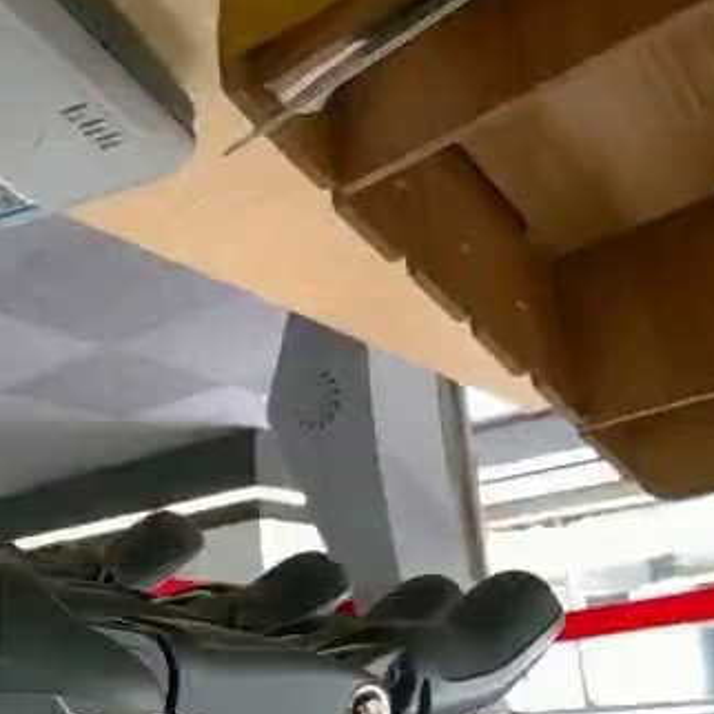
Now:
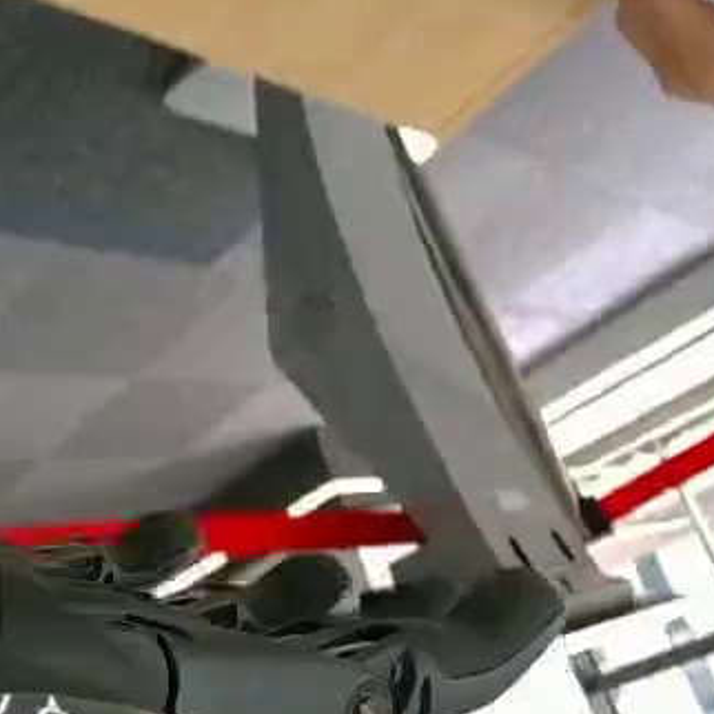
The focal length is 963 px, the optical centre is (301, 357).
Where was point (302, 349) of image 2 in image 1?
[300, 420]
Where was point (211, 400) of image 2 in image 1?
[171, 383]
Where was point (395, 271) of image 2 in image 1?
[402, 373]
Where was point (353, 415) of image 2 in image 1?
[327, 499]
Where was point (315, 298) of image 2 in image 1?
[323, 377]
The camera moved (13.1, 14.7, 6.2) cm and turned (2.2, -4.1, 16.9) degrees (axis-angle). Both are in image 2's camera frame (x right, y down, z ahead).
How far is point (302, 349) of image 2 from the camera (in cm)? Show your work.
Match in image 1: (300, 420)
Lens distortion: small
With the camera's turn undone = (300, 420) rotated by (-2.2, 4.1, -16.9) degrees = (392, 444)
Disparity in y = 444 - 349 = 95 px
Pixels from centre = 444 - 357 = 87 px
Depth = (focal length · move down - pixels from centre · move ahead) / disparity = (963 · 14.7 - 87 · 6.2) / 95 = (14156.1 - 539.4) / 95 = 13616.7 / 95 = 143.3 cm
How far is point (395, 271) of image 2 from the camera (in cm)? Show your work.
Match in image 1: (402, 373)
Lens distortion: small
With the camera's turn undone = (402, 373) rotated by (-2.2, 4.1, -16.9) degrees = (477, 369)
Disparity in y = 369 - 271 = 98 px
Pixels from centre = 369 - 357 = 12 px
Depth = (focal length · move down - pixels from centre · move ahead) / disparity = (963 · 14.7 - 12 · 6.2) / 98 = (14156.1 - 74.4) / 98 = 14081.7 / 98 = 143.7 cm
